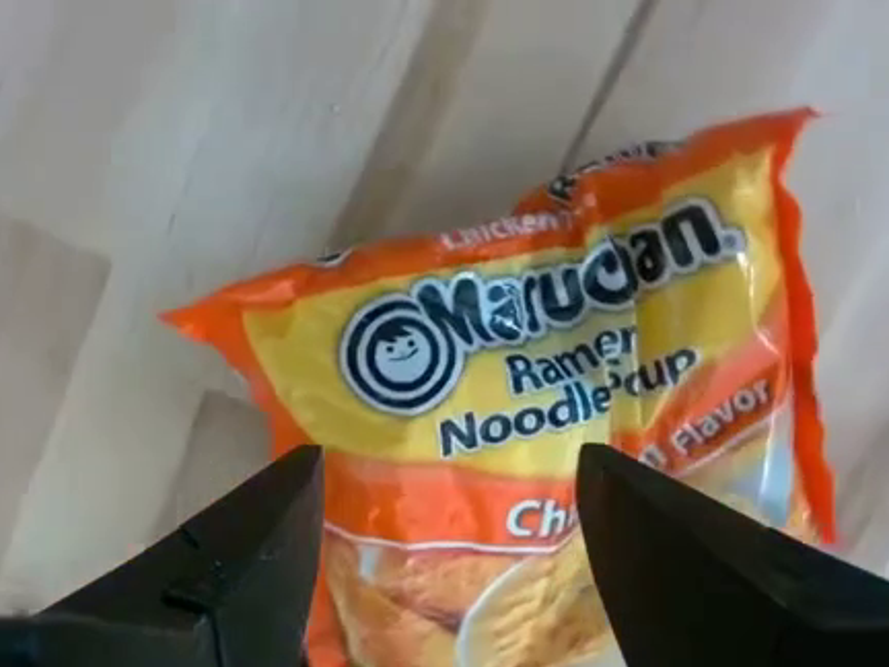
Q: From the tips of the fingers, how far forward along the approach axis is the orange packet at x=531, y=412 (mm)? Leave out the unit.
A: 25
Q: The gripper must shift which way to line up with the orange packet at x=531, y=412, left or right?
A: right
